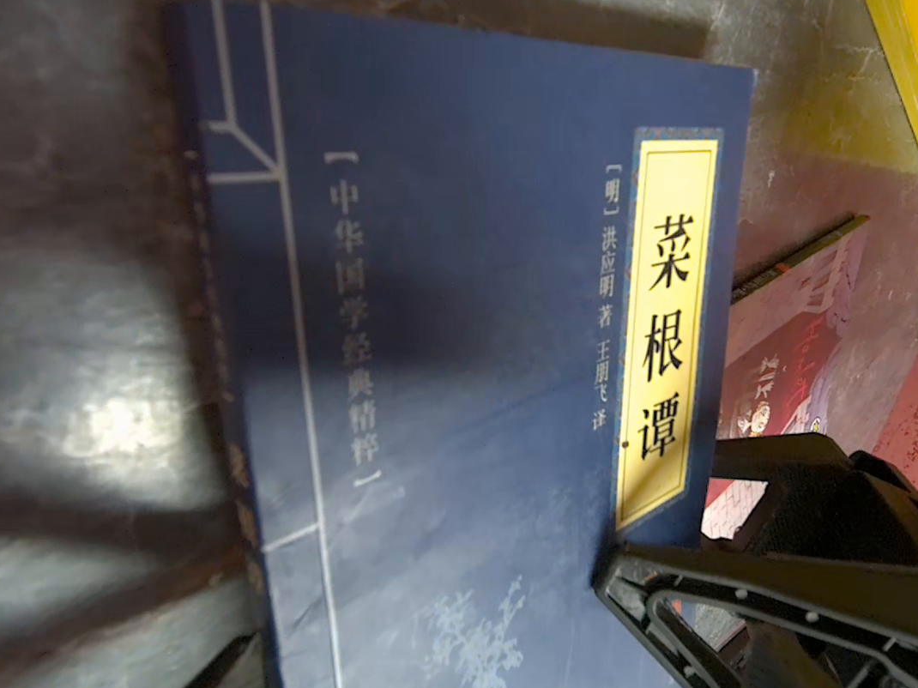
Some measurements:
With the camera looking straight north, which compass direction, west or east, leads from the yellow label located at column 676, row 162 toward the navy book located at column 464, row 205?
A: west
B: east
A: west

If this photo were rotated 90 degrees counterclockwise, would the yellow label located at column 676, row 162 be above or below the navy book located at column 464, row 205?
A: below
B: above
B: above

